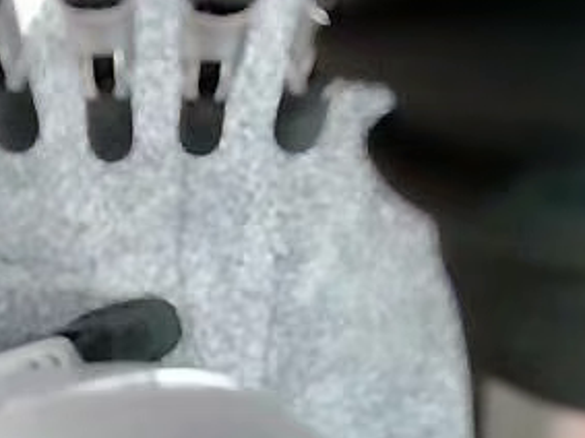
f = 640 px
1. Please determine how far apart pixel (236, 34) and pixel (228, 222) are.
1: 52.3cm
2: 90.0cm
1
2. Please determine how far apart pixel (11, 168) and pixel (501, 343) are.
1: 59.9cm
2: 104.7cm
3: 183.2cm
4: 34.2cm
1
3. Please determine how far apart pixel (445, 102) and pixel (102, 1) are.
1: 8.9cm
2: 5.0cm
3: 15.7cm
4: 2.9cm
1
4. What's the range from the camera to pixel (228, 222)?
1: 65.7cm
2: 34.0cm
1
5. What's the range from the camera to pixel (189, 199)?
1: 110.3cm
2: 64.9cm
2
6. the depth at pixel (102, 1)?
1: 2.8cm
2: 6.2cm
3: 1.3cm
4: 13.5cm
4
